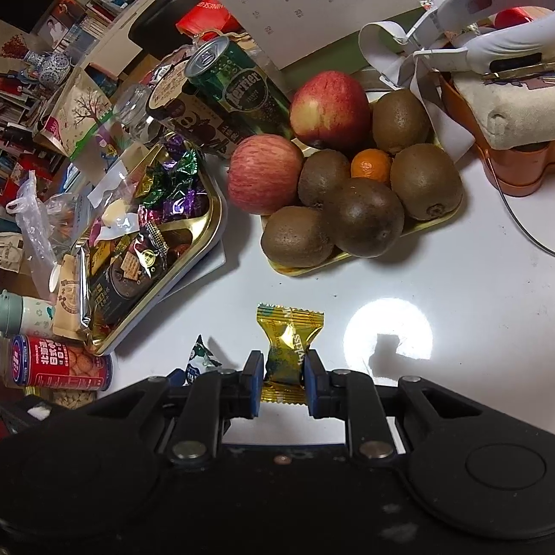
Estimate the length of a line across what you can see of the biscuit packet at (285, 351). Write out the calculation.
Physical size ≈ 4.3 cm
Edge pixels: (280, 402), (291, 307)
Size in pixels = √((291 - 280)² + (402 - 307)²) = 96 px
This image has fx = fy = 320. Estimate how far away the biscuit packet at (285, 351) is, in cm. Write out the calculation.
Distance = focal length × physical size / size in pixels = 320 × 4.3 / 96 = 14.3 cm
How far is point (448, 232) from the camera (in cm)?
23.6
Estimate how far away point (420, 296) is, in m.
0.238
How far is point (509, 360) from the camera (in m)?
0.189
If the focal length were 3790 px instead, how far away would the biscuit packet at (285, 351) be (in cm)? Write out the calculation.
Distance = focal length × physical size / size in pixels = 3790 × 4.3 / 96 = 169.8 cm
